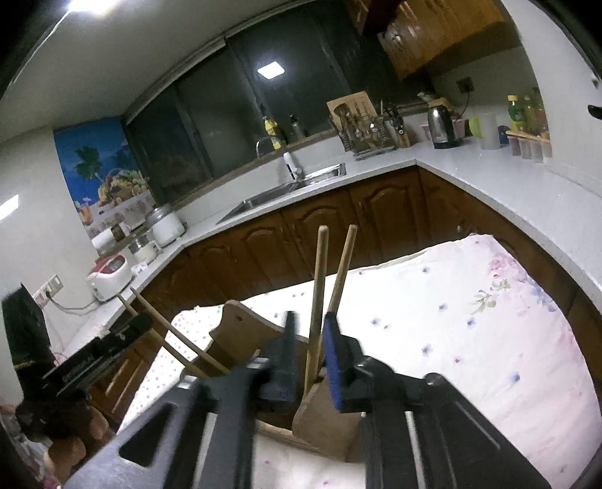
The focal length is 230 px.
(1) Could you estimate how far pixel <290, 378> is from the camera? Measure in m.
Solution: 0.07 m
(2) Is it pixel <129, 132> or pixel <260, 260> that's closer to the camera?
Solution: pixel <260, 260>
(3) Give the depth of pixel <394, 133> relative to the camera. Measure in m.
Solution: 1.28 m
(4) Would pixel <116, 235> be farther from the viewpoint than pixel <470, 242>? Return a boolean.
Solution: true
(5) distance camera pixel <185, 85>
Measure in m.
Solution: 1.43 m
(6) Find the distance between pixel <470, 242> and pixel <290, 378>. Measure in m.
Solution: 0.44 m
